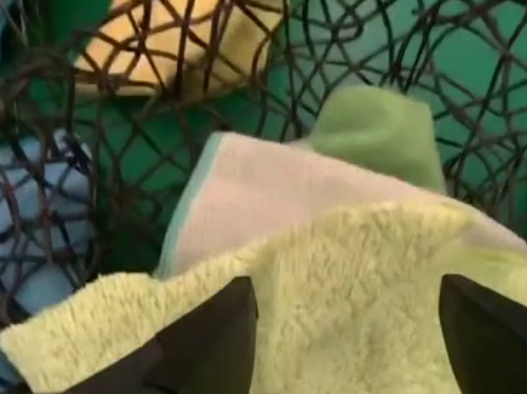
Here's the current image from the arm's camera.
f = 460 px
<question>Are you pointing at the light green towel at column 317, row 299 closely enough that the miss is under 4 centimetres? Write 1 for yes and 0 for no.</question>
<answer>1</answer>
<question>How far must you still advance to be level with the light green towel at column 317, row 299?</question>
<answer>Counting only the direction the gripper points, the light green towel at column 317, row 299 is ahead of the jaw tips by 29 millimetres.</answer>
